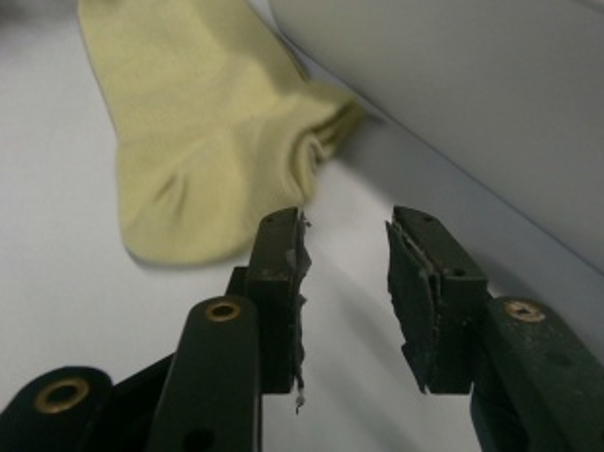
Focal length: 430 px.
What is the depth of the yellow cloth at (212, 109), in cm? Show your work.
Actual span: about 9.3 cm
Endpoints: (117, 128), (331, 87)
Apparent span = sqrt((331 - 117)^2 + (128 - 87)^2) = 218 px
Distance from the camera = focal length * actual span / apparent span = 430 * 9.3 / 218 = 18.3 cm
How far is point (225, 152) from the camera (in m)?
0.17
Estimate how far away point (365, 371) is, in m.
0.12
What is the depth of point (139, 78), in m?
0.20
